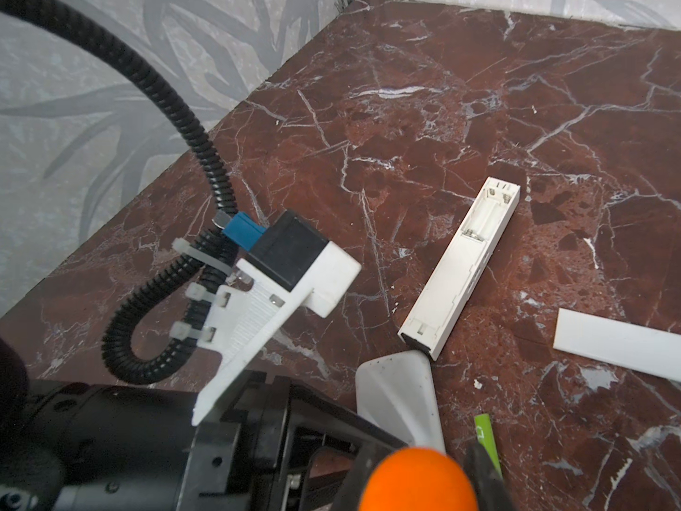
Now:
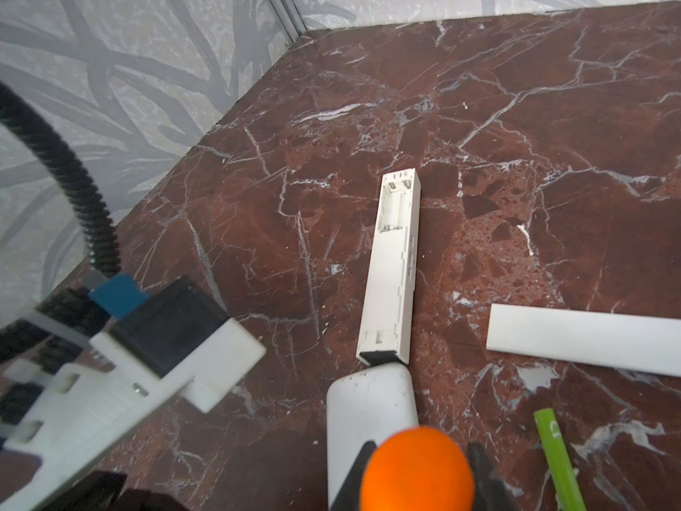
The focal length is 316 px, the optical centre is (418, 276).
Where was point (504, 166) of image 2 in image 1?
[573, 179]
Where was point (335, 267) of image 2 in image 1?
[403, 251]
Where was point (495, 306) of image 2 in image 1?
[562, 311]
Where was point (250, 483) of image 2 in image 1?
hidden
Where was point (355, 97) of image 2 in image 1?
[418, 79]
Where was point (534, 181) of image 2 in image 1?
[601, 198]
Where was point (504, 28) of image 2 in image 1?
[576, 34]
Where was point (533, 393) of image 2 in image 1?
[594, 391]
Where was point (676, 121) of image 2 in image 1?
out of view
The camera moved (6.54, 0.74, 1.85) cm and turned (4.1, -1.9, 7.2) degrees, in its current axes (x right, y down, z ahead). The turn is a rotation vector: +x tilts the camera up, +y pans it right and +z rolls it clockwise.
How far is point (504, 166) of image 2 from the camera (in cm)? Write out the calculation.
Match in image 1: (573, 179)
Lens distortion: small, but non-square pixels can throw off triangulation
Estimated depth ≈ 26.5 cm
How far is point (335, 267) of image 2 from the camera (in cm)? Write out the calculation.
Match in image 1: (403, 251)
Lens distortion: small
Corrected for the turn = (403, 251) rotated by (-4.1, 1.9, -7.2) degrees = (412, 275)
Disparity in x = 412 − 335 = 77 px
Pixels from centre = 412 − 418 = -6 px
Depth = (focal length × move right − pixels from centre × move ahead) ÷ disparity = (316 × 6.54 − (-6) × 1.85) ÷ 77 = (2066.64 − (-11.1)) ÷ 77 = 2077.74 ÷ 77 = 27.0 cm
